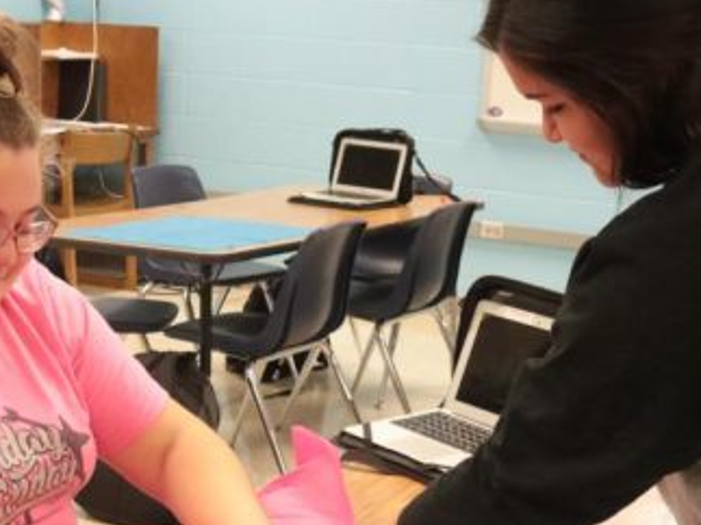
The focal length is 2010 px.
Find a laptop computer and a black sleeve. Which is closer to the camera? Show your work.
Laptop computer: pixel (467, 391), depth ≈ 254.6 cm
Black sleeve: pixel (610, 389), depth ≈ 149.2 cm
Depths: 149.2 < 254.6
Answer: black sleeve
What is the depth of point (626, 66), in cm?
150.8
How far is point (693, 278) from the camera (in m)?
1.47
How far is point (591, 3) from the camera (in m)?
1.49
